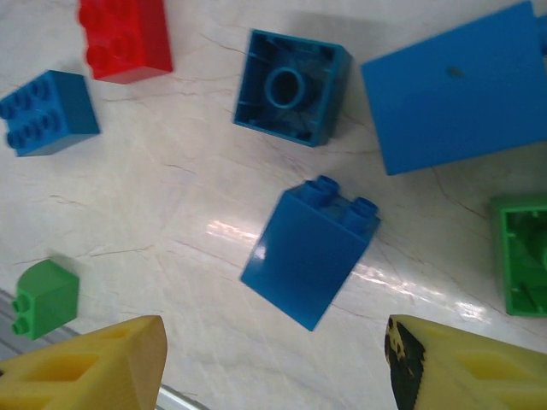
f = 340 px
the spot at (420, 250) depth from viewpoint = 12.3 centimeters.
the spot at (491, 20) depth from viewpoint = 7.7 centimeters.
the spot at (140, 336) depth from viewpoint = 7.8 centimeters.
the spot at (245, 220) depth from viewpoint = 15.2 centimeters.
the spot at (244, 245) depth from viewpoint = 15.5 centimeters.
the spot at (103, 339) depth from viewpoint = 7.5 centimeters.
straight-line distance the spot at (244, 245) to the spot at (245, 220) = 1.2 centimeters.
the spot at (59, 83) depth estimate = 16.6 centimeters.
